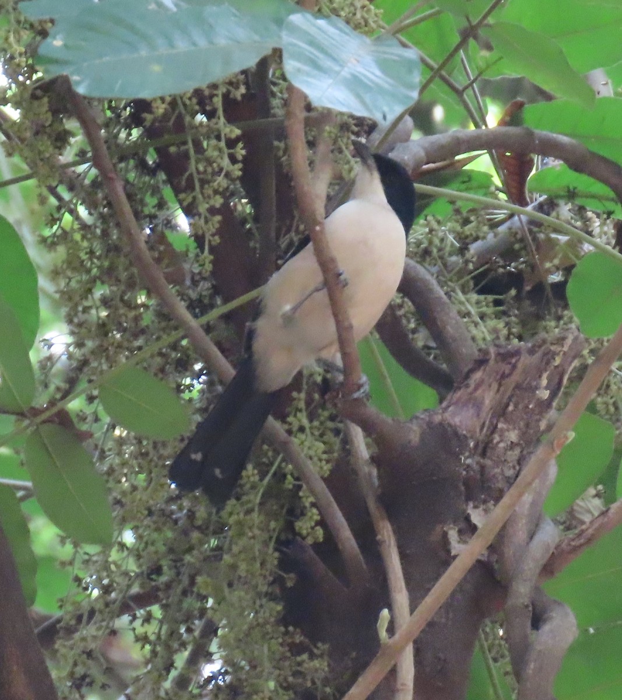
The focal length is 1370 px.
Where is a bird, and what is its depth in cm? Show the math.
Position in the image: (306, 319)
Edges: (191, 487), (406, 171)
Size in pixels = √((406 - 191)² + (487 - 171)²) = 382 px
Physical size ≈ 20.1 cm
Distance from the camera = focal length × physical size / size in pixels = 1370 × 20.1 / 382 = 72.1 cm
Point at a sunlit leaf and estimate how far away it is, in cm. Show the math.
Position in the image: (68, 485)
Edges: (37, 427), (101, 543)
Size in pixels = √((101 - 37)² + (543 - 427)²) = 132 px
Physical size ≈ 6.0 cm
Distance from the camera = focal length × physical size / size in pixels = 1370 × 6.0 / 132 = 62.3 cm
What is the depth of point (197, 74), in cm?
49.6
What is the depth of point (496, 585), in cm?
61.9
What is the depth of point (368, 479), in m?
0.641
